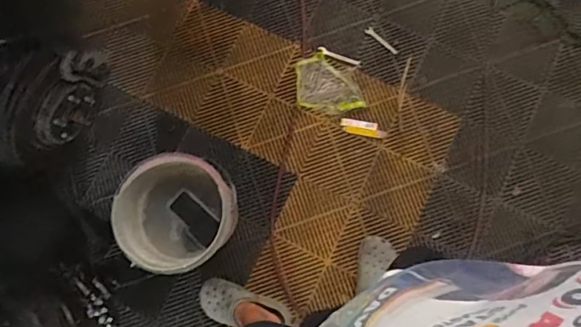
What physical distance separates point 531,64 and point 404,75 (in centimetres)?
41.8

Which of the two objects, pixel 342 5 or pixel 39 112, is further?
pixel 342 5

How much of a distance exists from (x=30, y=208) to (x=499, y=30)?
1.599 meters

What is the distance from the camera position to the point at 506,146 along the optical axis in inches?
58.44

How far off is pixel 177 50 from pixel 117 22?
1.105 feet

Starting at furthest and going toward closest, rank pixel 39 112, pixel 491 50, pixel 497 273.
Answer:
pixel 491 50 → pixel 39 112 → pixel 497 273

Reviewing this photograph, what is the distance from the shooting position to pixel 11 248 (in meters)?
1.501

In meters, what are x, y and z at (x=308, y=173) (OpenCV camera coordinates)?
(0.059, 0.030, 1.526)

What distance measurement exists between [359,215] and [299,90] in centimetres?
44.5

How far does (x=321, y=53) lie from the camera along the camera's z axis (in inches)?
60.64

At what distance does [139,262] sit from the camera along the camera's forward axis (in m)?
1.214

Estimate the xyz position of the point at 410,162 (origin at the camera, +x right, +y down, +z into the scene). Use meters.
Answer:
(0.379, -0.004, 1.499)

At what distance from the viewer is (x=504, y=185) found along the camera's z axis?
147.3cm

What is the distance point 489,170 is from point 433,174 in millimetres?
176

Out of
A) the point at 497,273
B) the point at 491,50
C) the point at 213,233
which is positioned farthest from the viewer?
the point at 491,50

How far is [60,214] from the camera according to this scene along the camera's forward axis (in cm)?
150.4

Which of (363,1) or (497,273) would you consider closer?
(497,273)

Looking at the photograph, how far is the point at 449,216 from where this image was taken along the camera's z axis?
1476 millimetres

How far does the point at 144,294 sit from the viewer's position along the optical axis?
153.1cm

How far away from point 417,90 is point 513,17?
41.4cm

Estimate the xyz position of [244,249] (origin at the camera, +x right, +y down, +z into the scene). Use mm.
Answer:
(-142, 266, 1501)

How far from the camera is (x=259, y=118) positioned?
1.562 m

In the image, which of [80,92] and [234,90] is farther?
[234,90]
